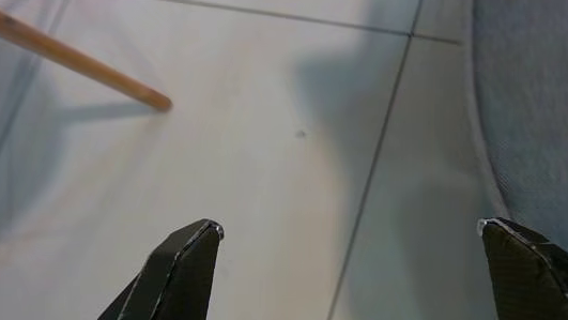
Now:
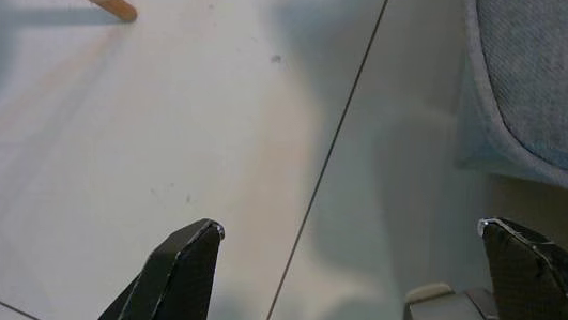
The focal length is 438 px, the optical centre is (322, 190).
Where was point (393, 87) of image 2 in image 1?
[413, 153]
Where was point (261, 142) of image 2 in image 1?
[291, 215]
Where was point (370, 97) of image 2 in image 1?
[392, 165]
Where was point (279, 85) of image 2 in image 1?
[305, 159]
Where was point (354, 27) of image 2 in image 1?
[372, 100]
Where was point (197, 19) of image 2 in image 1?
[226, 104]
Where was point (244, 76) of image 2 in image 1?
[272, 153]
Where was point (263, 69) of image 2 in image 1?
[289, 145]
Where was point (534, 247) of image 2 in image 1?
on the gripper
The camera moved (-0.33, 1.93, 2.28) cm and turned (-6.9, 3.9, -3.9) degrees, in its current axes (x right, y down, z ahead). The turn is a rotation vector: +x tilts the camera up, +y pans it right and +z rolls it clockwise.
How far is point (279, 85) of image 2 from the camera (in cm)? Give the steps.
Same point in image 1: (305, 159)
Lens distortion: small
Corrected for the turn = (305, 159) rotated by (6.9, -3.9, 3.9) degrees = (279, 103)
Parallax in y = 103 - 85 = 18 px
Pixels from centre = 103 - 190 = -87 px
Depth = (focal length · move down - pixels from centre · move ahead) / parallax = (438 · 1.93 - (-87) · 2.28) / 18 = (845.34 - (-198.36)) / 18 = 1043.7 / 18 = 58.0 cm
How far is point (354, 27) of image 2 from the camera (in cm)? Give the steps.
Same point in image 1: (372, 100)
Lens distortion: small
Corrected for the turn = (372, 100) rotated by (6.9, -3.9, 3.9) degrees = (351, 47)
Parallax in y = 47 - 27 = 20 px
Pixels from centre = 47 - 190 = -143 px
Depth = (focal length · move down - pixels from centre · move ahead) / parallax = (438 · 1.93 - (-143) · 2.28) / 20 = (845.34 - (-326.04)) / 20 = 1171.38 / 20 = 58.6 cm
